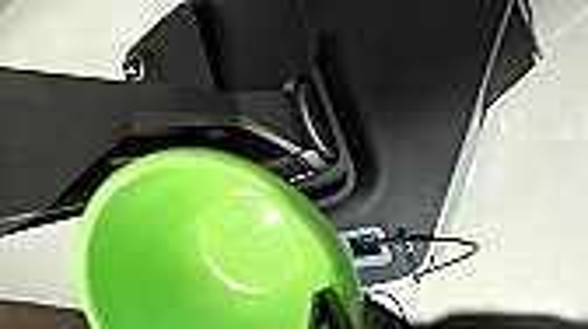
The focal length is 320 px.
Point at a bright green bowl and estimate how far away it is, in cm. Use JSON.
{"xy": [211, 250], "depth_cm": 17.5}
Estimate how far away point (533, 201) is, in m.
0.607
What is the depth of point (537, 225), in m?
0.610
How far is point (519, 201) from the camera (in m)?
0.615
